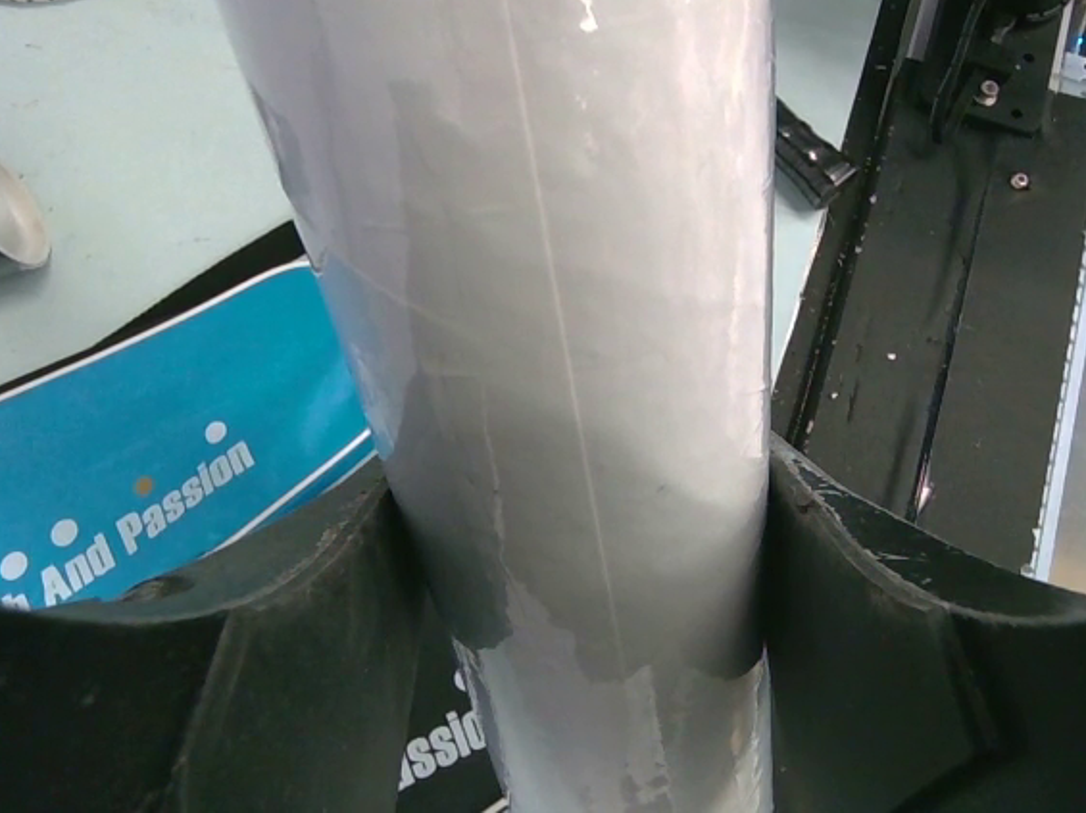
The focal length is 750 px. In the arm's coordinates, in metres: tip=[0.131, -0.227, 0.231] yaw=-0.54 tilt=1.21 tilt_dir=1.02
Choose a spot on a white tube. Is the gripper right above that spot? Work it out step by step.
White tube: at (514, 87)
Spot straight below the gripper: (598, 446)
Gap right in the image ≈ -0.008 m
Gap up in the image ≈ 0.016 m
Image right, in the arm's axes = (cos(yaw), sin(yaw)) = (cos(-0.54), sin(-0.54)) = (0.858, -0.514)
Image up, in the arm's axes = (-sin(yaw), cos(yaw)) = (0.514, 0.858)
Move = gap right × image right + gap up × image up = -0.008 × (0.858, -0.514) + 0.016 × (0.514, 0.858) = (0.001, 0.018) m
New position = tip + move = (0.131, -0.227) + (0.001, 0.018) = (0.132, -0.209) m
Length of the move = √(0.001² + 0.018²) = 0.018 m
Lined up (within 0.02 m)? 0.018 < 0.02, so yes
